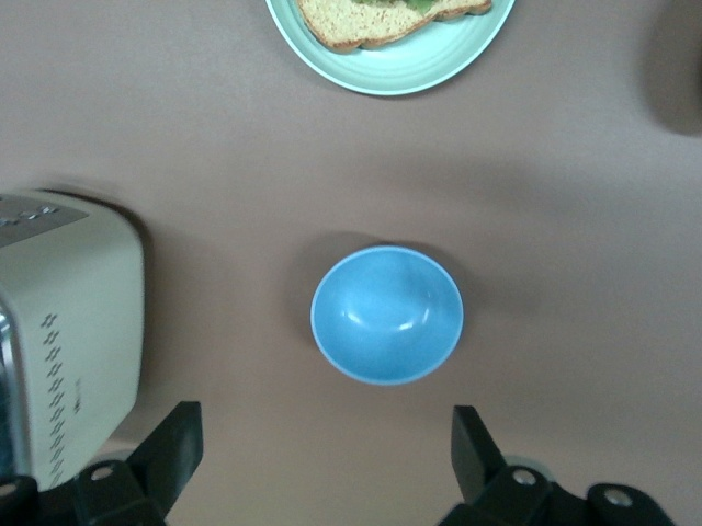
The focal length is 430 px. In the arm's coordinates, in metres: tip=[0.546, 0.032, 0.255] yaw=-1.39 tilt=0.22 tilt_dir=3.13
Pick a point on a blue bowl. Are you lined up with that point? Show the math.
Blue bowl: at (386, 317)
Going straight down, the gripper lands at: (353, 259)
Gap right in the image ≈ 0.031 m
Gap up in the image ≈ -0.066 m
Image right, in the arm's axes = (cos(yaw), sin(yaw)) = (cos(-1.39), sin(-1.39)) = (0.180, -0.984)
Image up, in the arm's axes = (-sin(yaw), cos(yaw)) = (0.984, 0.180)
Move = gap right · image right + gap up · image up = 0.031 · (0.180, -0.984) + (-0.066) · (0.984, 0.180) = (-0.059, -0.042) m
Target = tip + move = (0.546, 0.032) + (-0.059, -0.042) = (0.487, -0.010) m
Length of the move = √((-0.059)² + (-0.042)²) = 0.072 m
Lined up (within 0.02 m)? 0.072 ≥ 0.02, so no
